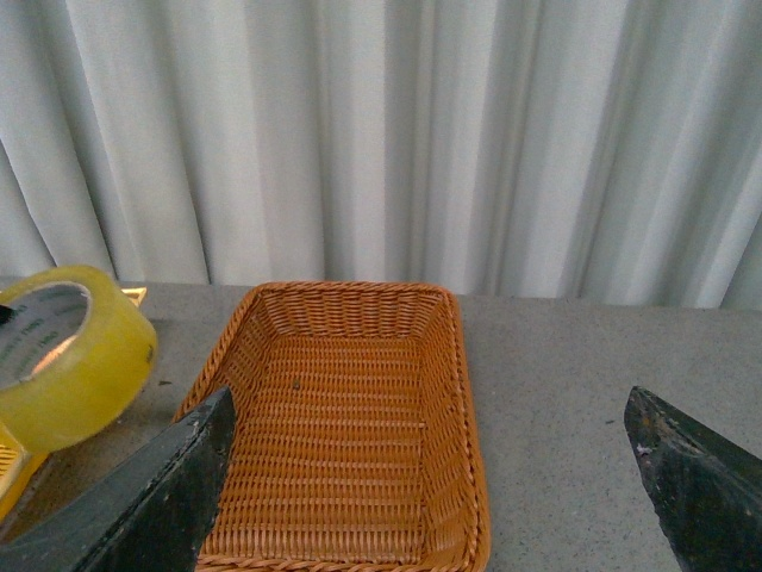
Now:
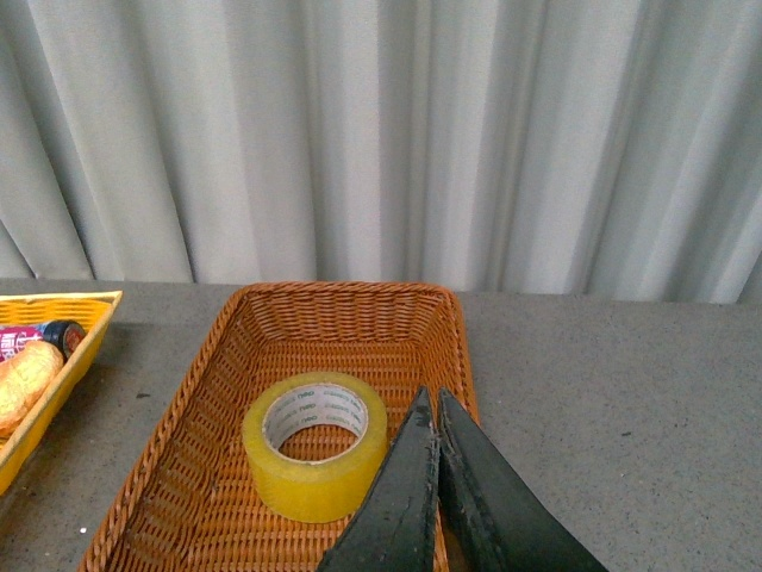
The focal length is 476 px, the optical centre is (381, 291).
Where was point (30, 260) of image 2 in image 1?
[59, 261]
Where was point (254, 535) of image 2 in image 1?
[268, 501]
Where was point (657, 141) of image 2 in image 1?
[642, 154]
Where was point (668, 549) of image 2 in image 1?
[642, 520]
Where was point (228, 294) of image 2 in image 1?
[242, 294]
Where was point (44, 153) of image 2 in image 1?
[76, 161]
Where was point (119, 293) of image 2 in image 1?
[144, 290]
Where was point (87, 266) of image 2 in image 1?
[111, 267]
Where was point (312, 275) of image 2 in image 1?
[320, 276]
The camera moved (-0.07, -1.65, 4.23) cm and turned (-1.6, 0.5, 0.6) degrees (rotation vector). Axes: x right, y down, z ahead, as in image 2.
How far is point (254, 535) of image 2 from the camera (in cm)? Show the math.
Match in image 1: (268, 501)
Lens distortion: small
Corrected for the turn = (268, 501) rotated by (1.6, -0.5, -0.6) degrees = (267, 487)
Shift in y = 487 - 535 = -48 px
Pixels from centre = 487 - 291 = 196 px
Depth = (focal length * move down - pixels from centre * move ahead) / shift = (476 * (-1.65) - 196 * 4.23) / (-48) = (-785.4 - 829.08) / (-48) = -1614.48 / (-48) = 33.6 cm
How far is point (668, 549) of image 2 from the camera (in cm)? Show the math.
Match in image 1: (642, 520)
Lens distortion: small
Corrected for the turn = (642, 520) rotated by (1.6, -0.5, -0.6) degrees = (636, 500)
Shift in y = 500 - 549 = -49 px
Pixels from centre = 500 - 291 = 209 px
Depth = (focal length * move down - pixels from centre * move ahead) / shift = (476 * (-1.65) - 209 * 4.23) / (-49) = (-785.4 - 884.07) / (-49) = -1669.47 / (-49) = 34.1 cm
